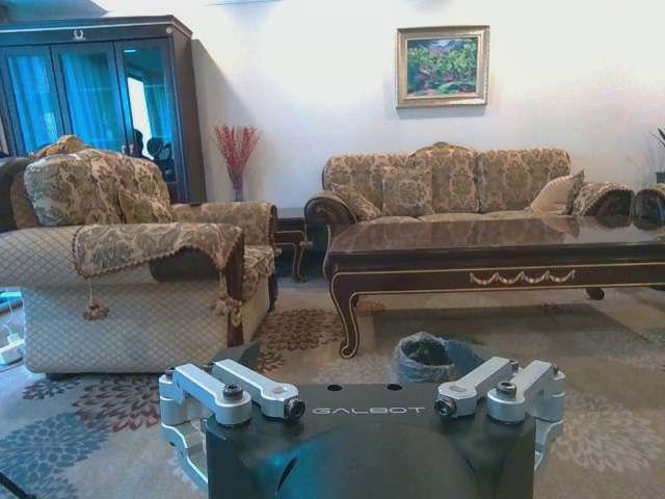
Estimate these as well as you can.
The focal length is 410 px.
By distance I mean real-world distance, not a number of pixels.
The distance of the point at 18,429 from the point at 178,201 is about 7.5 feet.
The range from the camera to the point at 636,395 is 4.9 feet.
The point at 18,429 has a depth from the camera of 4.7 feet.
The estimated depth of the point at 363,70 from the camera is 11.7 feet.
